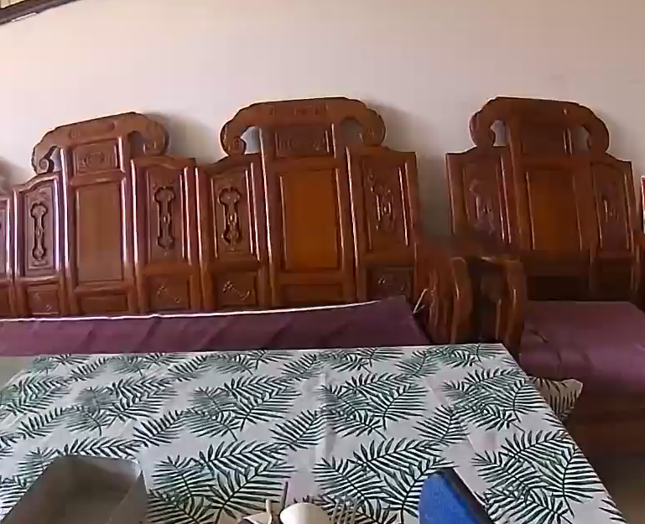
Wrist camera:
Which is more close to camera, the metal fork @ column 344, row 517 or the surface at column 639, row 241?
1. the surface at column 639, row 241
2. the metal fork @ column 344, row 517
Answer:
2
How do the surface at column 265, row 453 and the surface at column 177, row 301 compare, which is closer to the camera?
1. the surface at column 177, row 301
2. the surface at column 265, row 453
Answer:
2
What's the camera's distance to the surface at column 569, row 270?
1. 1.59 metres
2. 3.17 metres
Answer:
1
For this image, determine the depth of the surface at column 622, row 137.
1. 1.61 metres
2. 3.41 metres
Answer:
1
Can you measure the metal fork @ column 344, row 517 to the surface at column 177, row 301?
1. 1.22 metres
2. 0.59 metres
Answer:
1
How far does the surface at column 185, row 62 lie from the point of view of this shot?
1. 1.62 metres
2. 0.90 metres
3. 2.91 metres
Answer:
1
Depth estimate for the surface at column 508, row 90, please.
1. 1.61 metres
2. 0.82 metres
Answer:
1
